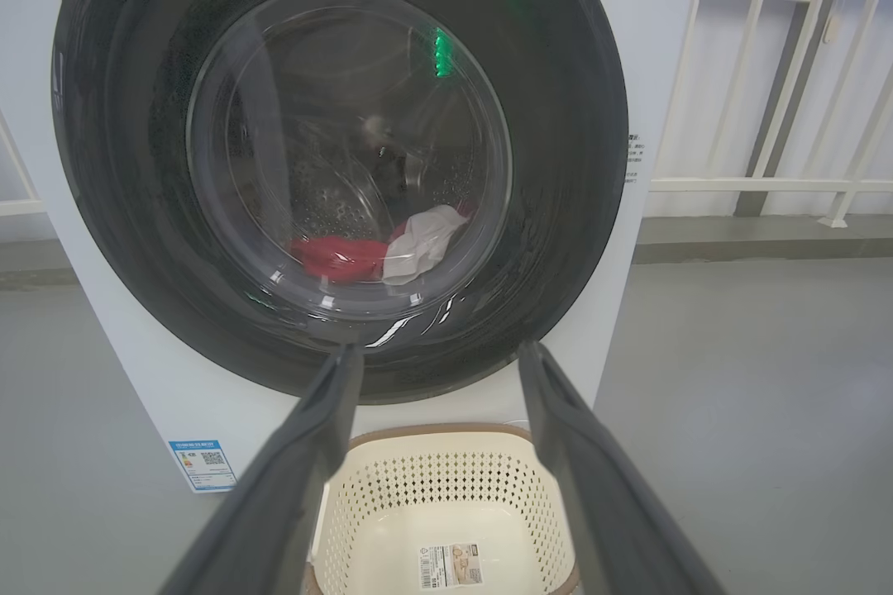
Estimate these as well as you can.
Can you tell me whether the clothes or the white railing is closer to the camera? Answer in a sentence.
The clothes are in front.

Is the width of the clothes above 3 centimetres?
Yes.

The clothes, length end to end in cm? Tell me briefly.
Estimated 11.4 centimetres.

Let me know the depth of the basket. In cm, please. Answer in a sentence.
That's 58.5 centimetres.

